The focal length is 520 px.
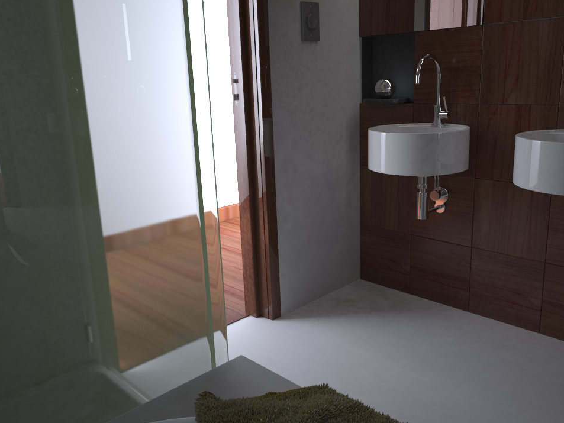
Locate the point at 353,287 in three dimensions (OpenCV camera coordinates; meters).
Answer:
(0.38, 0.40, 2.79)

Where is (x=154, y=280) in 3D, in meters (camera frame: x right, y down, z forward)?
(-0.26, 0.14, 1.09)

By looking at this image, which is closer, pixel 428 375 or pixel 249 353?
pixel 428 375

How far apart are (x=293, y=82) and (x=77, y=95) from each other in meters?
1.50

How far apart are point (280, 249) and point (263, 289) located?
0.20 metres

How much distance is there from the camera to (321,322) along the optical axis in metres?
2.41

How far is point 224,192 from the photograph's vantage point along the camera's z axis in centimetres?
416

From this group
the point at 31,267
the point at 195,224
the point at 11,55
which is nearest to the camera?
the point at 11,55

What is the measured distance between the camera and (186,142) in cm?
109

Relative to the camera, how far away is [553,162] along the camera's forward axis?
1.65m

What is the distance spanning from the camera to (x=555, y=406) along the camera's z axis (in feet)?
5.75

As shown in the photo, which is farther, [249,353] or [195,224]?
[249,353]

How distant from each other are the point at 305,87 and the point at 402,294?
1.15m

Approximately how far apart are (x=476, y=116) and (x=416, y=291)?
0.92 m

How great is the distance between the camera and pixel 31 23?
85 cm

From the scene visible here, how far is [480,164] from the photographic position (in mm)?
2259

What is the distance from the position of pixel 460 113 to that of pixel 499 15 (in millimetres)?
416

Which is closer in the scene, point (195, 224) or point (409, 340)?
point (195, 224)

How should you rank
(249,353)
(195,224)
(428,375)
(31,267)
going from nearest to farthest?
(31,267)
(195,224)
(428,375)
(249,353)

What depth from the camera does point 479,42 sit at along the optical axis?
2.16 meters

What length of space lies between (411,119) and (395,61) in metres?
0.34

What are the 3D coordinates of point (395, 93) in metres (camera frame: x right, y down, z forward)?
(0.57, -0.59, 2.62)

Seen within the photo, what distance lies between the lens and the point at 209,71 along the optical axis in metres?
3.88
